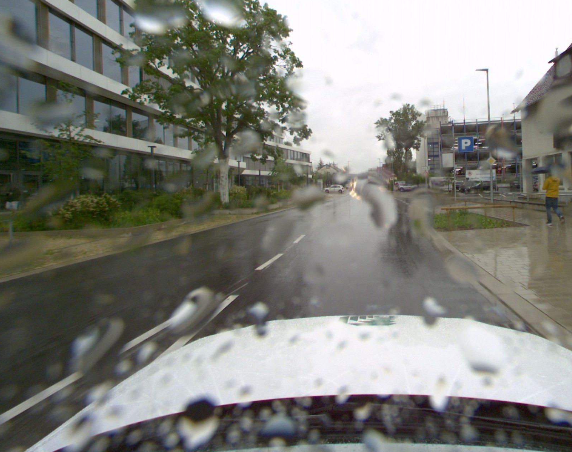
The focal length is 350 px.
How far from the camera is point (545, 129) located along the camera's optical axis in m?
18.4

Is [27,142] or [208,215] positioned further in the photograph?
[27,142]

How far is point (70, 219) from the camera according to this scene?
46.3 feet

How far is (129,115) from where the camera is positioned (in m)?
36.1

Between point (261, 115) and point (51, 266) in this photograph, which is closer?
point (51, 266)

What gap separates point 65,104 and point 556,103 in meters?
24.7

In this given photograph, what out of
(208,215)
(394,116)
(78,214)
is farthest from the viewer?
(394,116)

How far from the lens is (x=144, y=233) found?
42.1 ft

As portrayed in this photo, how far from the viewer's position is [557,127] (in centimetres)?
1692

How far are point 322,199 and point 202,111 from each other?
21128 millimetres

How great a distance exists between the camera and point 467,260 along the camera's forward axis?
637 centimetres

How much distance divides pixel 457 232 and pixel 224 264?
17.0 meters

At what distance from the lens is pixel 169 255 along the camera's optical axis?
16.0 m

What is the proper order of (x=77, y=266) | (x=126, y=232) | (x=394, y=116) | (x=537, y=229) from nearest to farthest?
1. (x=77, y=266)
2. (x=537, y=229)
3. (x=126, y=232)
4. (x=394, y=116)

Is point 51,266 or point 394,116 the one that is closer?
point 51,266

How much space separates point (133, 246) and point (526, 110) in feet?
78.7

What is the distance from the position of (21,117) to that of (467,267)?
95.6 feet

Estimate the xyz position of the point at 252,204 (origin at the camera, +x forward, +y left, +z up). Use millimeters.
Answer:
(20610, 1703, 1306)

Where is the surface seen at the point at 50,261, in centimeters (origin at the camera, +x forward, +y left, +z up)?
(870, 475, -65)

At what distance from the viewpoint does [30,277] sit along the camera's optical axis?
294 inches

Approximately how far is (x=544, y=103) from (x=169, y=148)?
122 ft

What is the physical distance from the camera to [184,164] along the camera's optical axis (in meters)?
48.2

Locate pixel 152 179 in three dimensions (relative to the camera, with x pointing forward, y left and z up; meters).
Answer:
(28.43, 9.54, 3.65)
